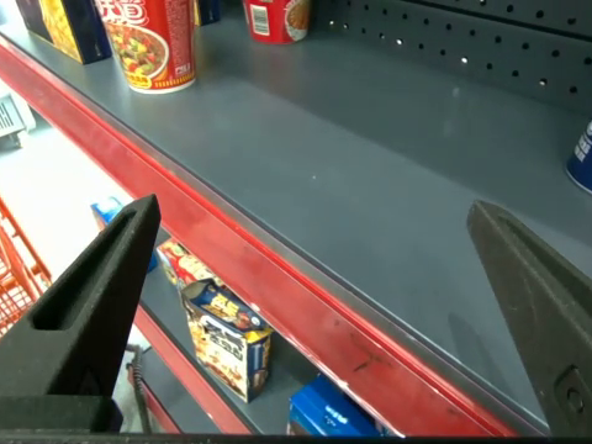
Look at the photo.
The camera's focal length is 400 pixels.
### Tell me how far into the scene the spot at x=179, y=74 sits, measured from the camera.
383 millimetres.

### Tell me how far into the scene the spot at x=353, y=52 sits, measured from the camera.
463 millimetres.

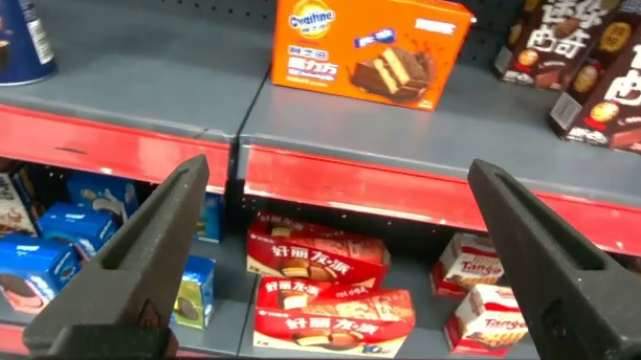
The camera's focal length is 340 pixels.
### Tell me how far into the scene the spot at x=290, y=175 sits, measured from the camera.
284 millimetres.

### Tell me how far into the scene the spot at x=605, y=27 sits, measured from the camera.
340 millimetres.

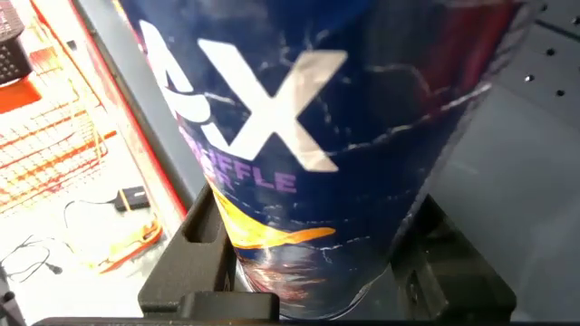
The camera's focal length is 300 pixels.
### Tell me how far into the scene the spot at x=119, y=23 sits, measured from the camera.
383 millimetres.

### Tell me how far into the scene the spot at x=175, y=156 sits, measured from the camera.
250 millimetres.

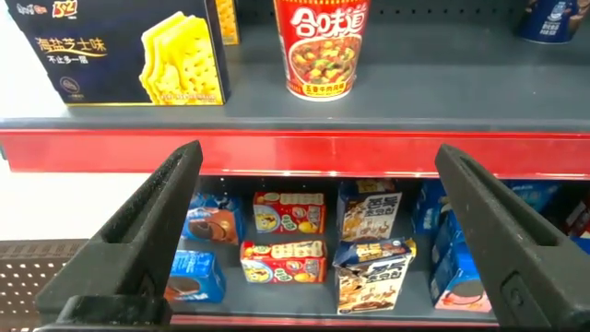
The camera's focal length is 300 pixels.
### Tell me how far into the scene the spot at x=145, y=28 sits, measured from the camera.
246 millimetres.

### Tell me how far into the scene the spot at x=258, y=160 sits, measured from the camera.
275 millimetres.

